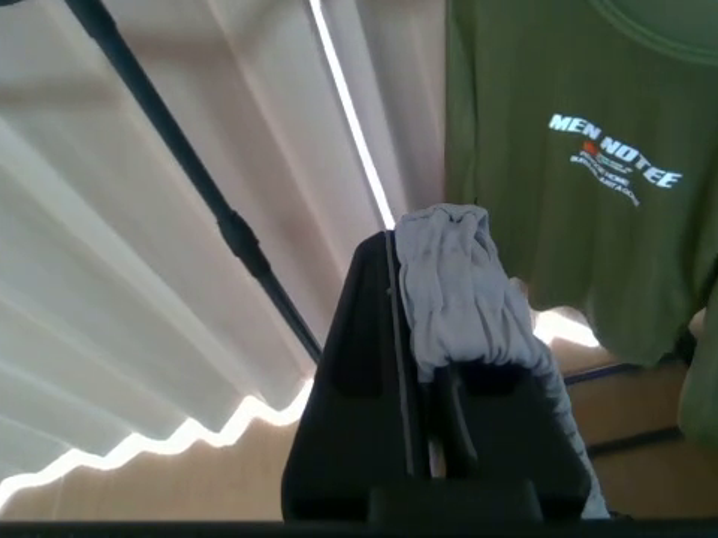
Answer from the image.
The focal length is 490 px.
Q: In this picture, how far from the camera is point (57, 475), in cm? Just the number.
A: 144.0
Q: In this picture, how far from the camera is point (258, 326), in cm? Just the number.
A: 107.0
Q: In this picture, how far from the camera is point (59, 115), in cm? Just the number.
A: 61.3
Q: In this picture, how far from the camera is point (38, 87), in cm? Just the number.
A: 58.4
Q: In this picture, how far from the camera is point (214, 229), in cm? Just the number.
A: 84.3
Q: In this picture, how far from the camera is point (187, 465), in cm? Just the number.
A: 135.5
